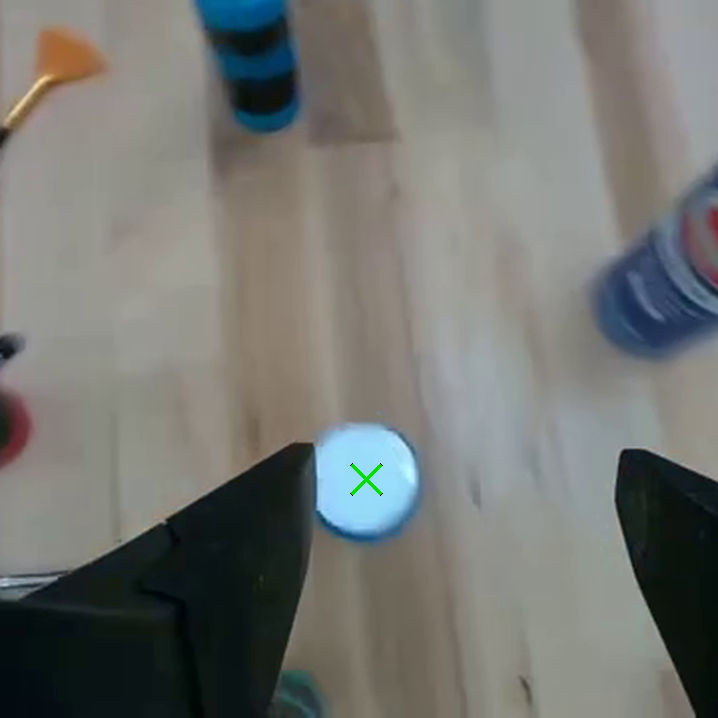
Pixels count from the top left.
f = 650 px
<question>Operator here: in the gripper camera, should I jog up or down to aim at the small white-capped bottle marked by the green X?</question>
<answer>Down</answer>
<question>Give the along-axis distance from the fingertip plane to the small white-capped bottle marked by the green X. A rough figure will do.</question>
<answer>0.04 meters</answer>
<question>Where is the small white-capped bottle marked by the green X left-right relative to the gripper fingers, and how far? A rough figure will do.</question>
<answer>Left: 0.02 meters</answer>
